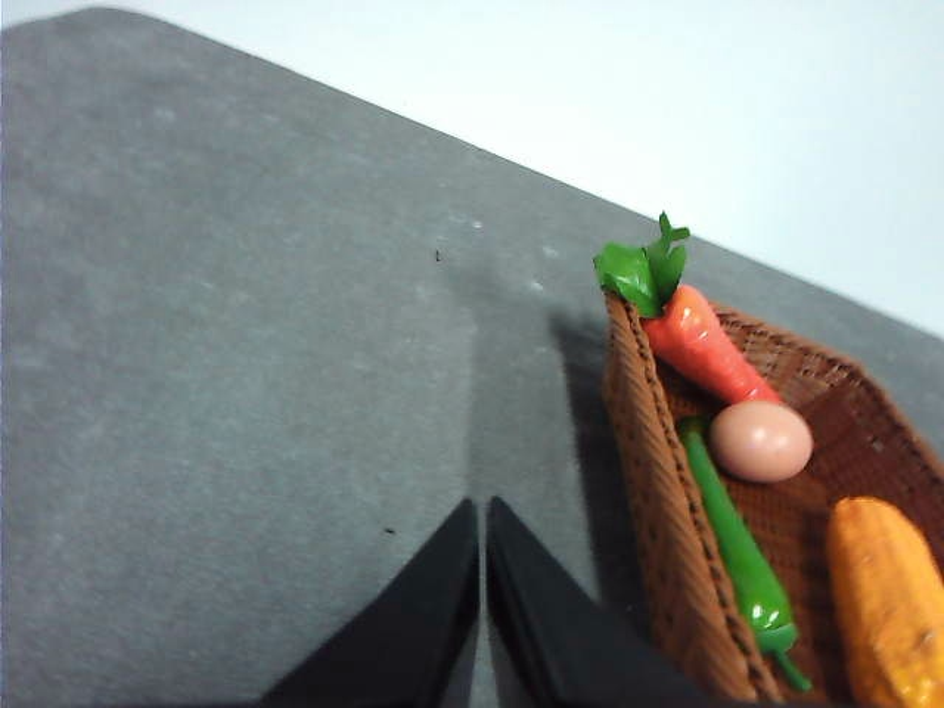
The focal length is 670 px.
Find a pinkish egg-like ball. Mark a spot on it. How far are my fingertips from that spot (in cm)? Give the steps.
Where the fingertips would meet: at (488, 516), depth ≈ 12.3 cm
Pinkish egg-like ball: at (763, 440), depth ≈ 35.7 cm
Ahead = object depth - fingertip depth = 35.7 - 12.3 = 23.4 cm
Right of the fingertips ≈ 14.8 cm
Down from the fingertips ≈ 1.6 cm
Straight-line distance = √(ahead² + right² + down²) = √(23.4² + 14.8² + 1.6²) = 27.7 cm
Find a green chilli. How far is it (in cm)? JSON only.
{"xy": [736, 539], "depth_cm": 28.3}
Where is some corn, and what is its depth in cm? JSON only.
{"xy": [888, 595], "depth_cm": 27.9}
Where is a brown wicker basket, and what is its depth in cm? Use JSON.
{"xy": [660, 488], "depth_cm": 26.5}
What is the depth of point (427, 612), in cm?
8.3
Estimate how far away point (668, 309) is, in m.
0.387
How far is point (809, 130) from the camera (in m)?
0.732
